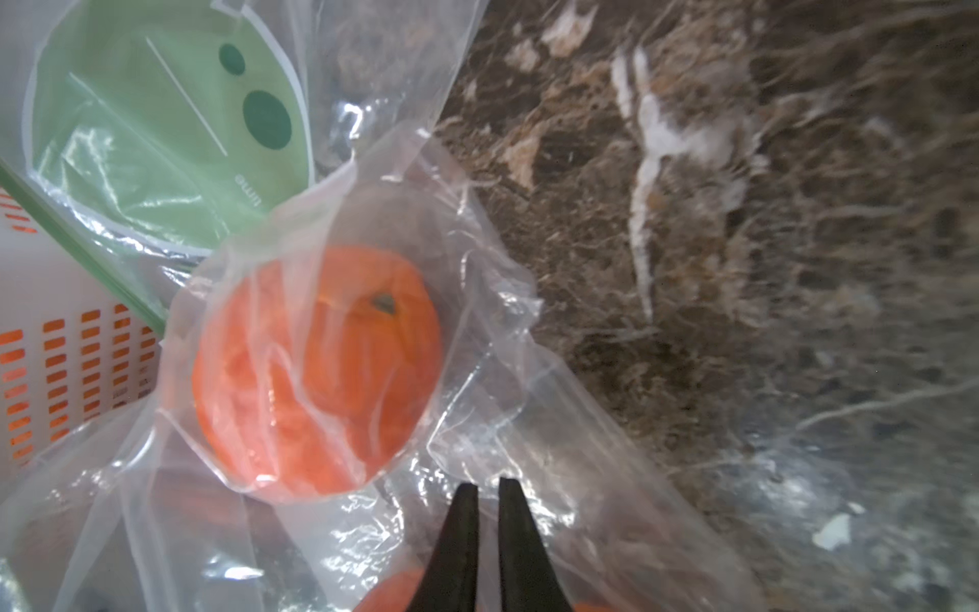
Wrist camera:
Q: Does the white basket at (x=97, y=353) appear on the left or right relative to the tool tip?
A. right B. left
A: B
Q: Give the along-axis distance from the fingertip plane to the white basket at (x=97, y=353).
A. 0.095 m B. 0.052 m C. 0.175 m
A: A
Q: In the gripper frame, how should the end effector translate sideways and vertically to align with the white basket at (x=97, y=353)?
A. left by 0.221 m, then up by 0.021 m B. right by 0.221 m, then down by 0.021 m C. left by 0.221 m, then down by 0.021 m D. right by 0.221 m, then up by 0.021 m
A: C
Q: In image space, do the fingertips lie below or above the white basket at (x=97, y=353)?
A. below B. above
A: A
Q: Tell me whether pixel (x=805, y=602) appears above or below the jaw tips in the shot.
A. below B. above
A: A
